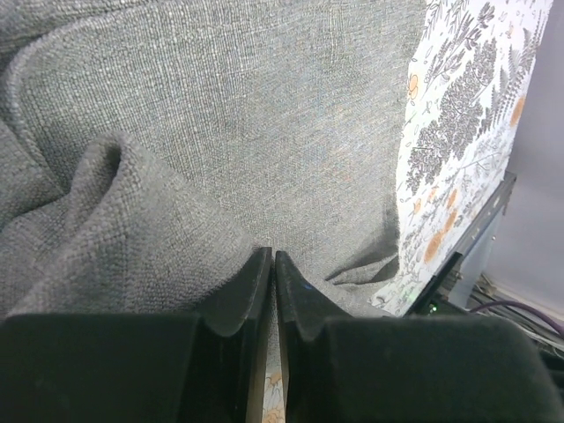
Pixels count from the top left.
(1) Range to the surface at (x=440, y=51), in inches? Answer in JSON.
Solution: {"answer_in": 8.8}
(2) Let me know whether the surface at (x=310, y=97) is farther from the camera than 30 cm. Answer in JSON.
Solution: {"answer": false}
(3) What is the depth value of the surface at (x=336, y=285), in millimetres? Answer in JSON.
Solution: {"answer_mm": 225}
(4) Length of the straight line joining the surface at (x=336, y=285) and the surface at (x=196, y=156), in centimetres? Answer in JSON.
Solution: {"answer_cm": 14.1}
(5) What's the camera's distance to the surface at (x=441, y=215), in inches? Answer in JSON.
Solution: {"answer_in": 14.1}
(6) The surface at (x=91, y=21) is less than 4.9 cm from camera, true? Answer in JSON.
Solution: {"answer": false}
